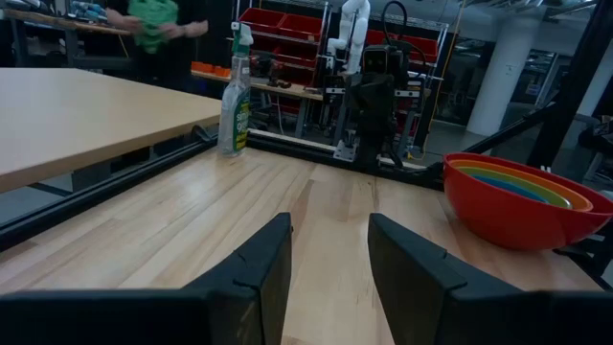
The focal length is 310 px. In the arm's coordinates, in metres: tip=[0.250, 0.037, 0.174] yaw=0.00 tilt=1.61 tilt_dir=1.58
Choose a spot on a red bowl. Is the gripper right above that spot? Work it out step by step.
Red bowl: at (518, 200)
Spot straight below the gripper: below the picture
Gap right in the picture ≈ 0.303 m
Gap up in the picture ≈ 0.311 m
Picture right, in the arm's axes = (cos(yaw), sin(yaw)) = (cos(0.00), sin(0.00)) = (1.000, 0.000)
Picture up, in the arm's axes = (-sin(yaw), cos(yaw)) = (0.000, 1.000)
Move = gap right × picture right + gap up × picture up = 0.303 × (1.000, 0.000) + 0.311 × (0.000, 1.000) = (0.303, 0.311) m
Target = tip + move = (0.250, 0.037) + (0.303, 0.311) = (0.553, 0.348) m
Distance to move = √(0.303² + 0.311²) = 0.434 m
Lined up (within 0.02 m)? 0.434 ≥ 0.02, so no
